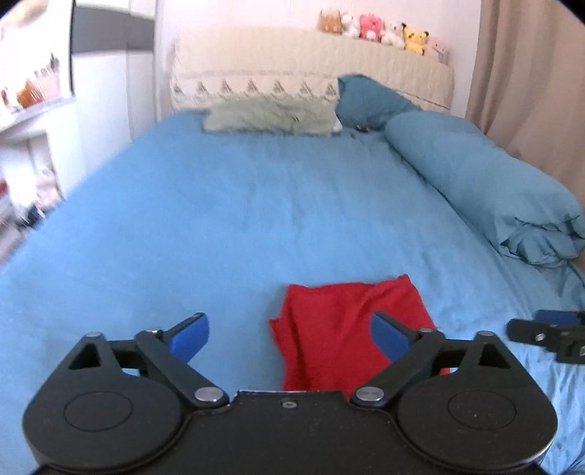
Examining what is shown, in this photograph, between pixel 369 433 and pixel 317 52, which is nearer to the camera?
pixel 369 433

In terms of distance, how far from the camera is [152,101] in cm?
142.5

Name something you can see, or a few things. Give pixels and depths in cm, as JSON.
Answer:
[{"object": "green pillow", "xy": [270, 119], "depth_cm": 117.9}, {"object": "blue bedsheet", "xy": [219, 219], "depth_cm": 58.0}, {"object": "rolled blue duvet", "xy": [486, 186], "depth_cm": 60.9}, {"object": "cream quilted headboard cover", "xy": [311, 65], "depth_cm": 137.5}]

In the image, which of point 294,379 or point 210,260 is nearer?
point 294,379

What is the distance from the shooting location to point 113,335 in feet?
1.05

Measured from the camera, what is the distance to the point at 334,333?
35.4cm

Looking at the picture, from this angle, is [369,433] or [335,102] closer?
[369,433]

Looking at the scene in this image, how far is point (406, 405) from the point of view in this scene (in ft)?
0.18

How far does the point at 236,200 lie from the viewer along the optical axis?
65.4cm

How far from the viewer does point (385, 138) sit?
1268 millimetres

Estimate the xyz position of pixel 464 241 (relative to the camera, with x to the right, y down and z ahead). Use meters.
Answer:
(0.441, -0.037, 0.592)

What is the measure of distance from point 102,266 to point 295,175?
1.940 ft

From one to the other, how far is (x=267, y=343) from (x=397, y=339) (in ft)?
0.87

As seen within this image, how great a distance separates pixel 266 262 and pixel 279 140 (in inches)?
31.05

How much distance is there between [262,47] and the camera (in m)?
1.30

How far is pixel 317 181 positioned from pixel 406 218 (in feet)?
0.92

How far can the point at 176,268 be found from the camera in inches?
17.59

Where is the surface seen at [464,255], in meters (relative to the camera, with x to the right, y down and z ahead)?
(0.405, 0.000, 0.544)
